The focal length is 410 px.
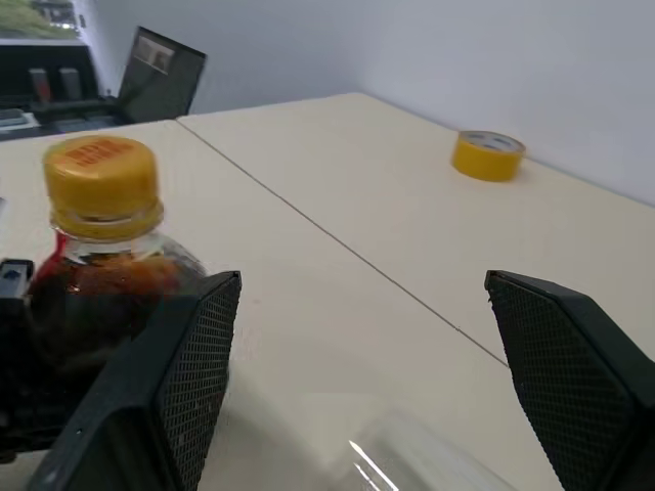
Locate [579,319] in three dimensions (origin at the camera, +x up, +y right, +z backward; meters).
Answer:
(-0.012, 0.045, -0.070)

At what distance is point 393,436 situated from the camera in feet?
0.709

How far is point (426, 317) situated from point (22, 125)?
983 mm

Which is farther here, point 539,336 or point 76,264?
point 76,264

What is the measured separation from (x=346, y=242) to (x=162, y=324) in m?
0.301

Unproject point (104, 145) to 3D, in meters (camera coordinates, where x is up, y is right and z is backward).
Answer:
(0.031, -0.065, -0.114)

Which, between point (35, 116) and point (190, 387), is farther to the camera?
point (35, 116)

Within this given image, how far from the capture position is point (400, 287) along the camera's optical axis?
12.81 inches

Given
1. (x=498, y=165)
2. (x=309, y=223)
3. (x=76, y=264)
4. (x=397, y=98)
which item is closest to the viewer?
(x=76, y=264)

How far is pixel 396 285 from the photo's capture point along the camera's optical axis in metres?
0.325

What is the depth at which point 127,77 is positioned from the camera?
2.978ft

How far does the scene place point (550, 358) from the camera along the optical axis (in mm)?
76

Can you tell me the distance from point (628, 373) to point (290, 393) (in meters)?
0.194

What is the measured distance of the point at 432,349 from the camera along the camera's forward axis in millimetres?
273

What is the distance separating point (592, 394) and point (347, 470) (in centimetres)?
16.5

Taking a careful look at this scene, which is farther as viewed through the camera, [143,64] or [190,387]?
[143,64]

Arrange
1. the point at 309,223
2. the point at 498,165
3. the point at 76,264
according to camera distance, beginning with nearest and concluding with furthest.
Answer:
the point at 76,264 → the point at 309,223 → the point at 498,165

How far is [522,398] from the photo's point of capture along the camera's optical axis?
0.086 metres

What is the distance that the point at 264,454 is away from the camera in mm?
201

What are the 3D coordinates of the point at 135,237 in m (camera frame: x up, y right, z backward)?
(0.004, -0.057, -0.118)

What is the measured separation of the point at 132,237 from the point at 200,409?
0.066 m

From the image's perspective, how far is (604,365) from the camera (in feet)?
0.205

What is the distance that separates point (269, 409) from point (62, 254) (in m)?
0.143
